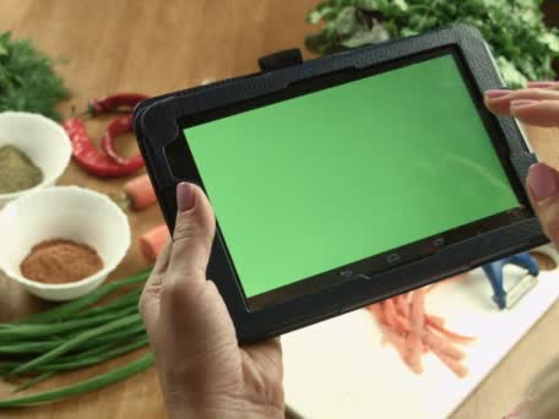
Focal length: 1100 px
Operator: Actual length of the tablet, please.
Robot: 21.4 cm.
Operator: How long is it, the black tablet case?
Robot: It's about 20.8 cm long.
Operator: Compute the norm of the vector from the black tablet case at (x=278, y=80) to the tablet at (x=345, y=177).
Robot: Best guess: 6.8 cm.
